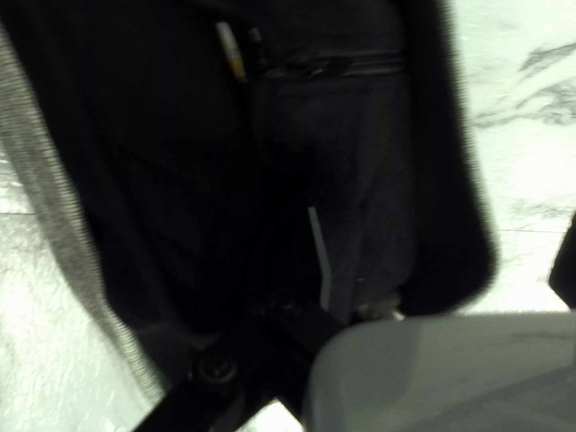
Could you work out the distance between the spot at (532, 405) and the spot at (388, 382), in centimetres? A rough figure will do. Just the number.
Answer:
2
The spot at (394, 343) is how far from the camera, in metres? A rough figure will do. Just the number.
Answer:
0.07
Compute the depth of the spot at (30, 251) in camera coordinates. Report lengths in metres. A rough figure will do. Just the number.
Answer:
0.26
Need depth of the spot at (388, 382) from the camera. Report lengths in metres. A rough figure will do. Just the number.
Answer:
0.07
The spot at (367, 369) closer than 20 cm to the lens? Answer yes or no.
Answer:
Yes
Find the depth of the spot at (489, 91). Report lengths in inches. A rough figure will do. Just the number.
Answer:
14
